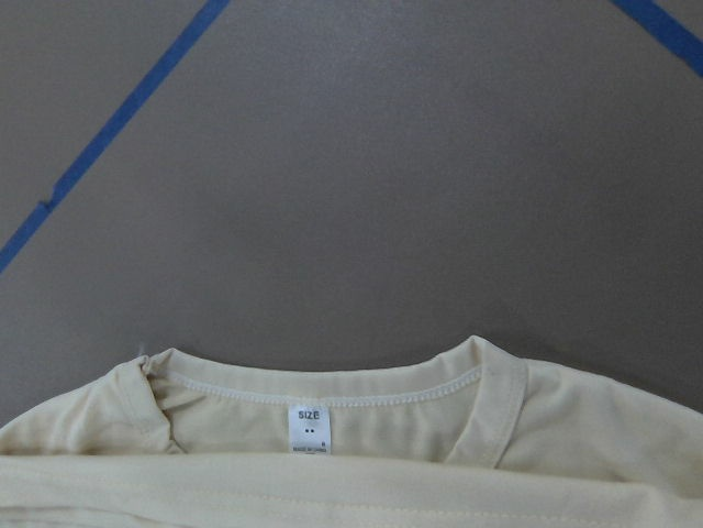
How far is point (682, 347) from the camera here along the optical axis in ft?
0.642

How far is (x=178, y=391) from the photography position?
255 mm

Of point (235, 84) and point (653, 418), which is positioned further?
point (235, 84)

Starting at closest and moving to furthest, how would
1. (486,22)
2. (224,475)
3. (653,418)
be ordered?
(653,418)
(486,22)
(224,475)

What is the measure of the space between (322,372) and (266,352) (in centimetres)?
3.0

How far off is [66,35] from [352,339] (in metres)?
0.234

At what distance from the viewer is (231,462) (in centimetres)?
24.4

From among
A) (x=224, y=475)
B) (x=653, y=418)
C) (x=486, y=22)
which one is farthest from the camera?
(x=224, y=475)

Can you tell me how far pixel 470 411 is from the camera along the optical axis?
8.54 inches

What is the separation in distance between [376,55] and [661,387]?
7.26 inches

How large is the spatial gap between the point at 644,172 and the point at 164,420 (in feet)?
0.808

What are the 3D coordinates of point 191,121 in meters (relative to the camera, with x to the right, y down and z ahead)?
(-0.082, -0.072, 0.259)

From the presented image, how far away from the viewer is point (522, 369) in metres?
0.211

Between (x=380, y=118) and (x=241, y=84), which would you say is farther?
(x=241, y=84)

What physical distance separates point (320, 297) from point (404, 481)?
3.50 inches

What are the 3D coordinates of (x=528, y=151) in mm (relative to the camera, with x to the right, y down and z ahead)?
(74, -47, 214)

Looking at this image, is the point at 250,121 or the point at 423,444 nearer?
the point at 423,444

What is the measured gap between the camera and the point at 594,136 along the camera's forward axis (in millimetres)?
207

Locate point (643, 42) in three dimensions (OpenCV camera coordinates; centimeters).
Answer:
(11.6, -8.8, 20.3)

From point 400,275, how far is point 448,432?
7.1 cm

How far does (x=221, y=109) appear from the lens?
0.255 meters

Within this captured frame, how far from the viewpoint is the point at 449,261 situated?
8.72 inches

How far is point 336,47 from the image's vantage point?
0.239m
